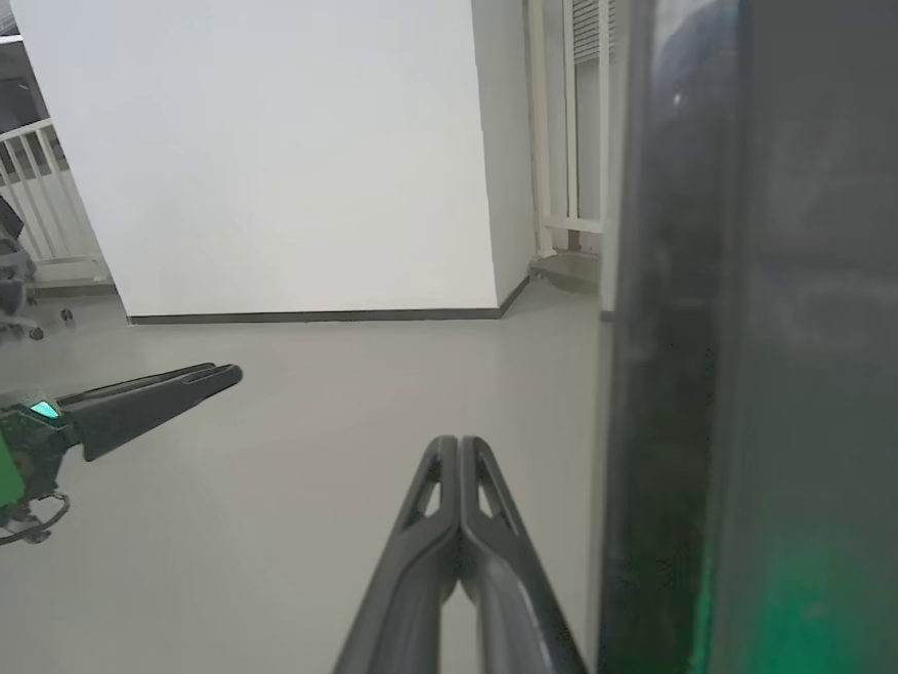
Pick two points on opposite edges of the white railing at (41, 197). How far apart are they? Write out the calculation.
Real size ≈ 72.0 cm
Edges: (15, 129), (73, 279)
Apparent size = sqrt((73 - 15)^2 + (279 - 129)^2) = 161 px
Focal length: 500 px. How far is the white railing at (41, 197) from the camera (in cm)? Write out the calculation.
Depth = focal length * real size / apparent size = 500 * 72.0 / 161 = 223.6 cm
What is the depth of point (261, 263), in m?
1.795
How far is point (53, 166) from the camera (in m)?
2.216
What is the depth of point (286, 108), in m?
1.496
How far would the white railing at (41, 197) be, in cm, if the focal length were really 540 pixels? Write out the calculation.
Depth = focal length * real size / apparent size = 540 * 72.0 / 161 = 241.5 cm
